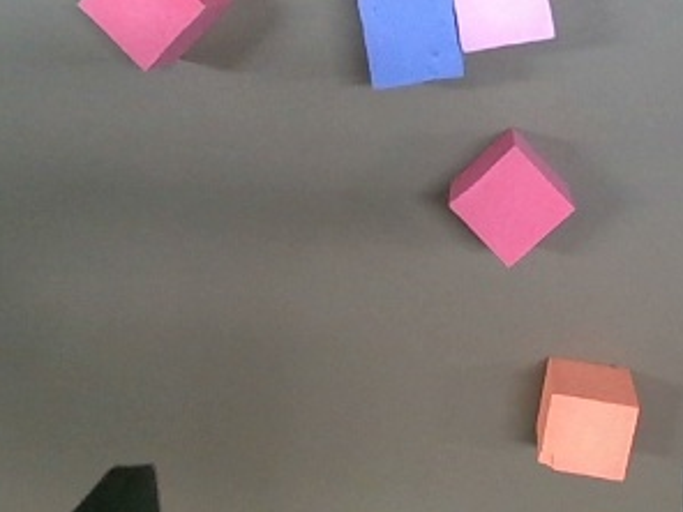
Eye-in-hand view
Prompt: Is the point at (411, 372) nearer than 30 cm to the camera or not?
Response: No

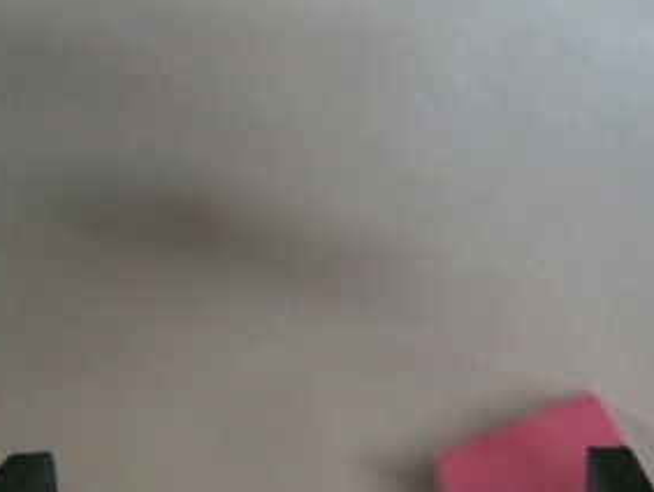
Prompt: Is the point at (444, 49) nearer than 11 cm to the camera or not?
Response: No

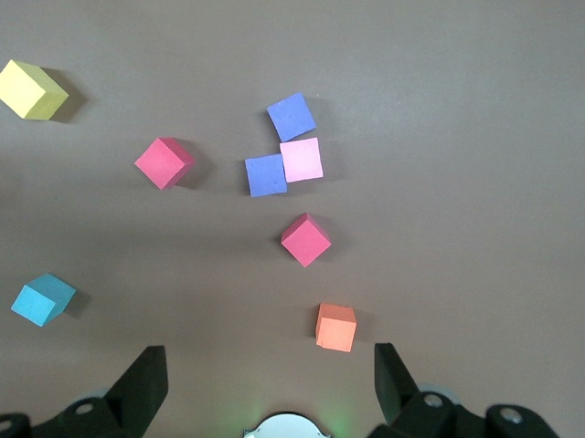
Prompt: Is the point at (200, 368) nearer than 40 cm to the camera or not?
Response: No

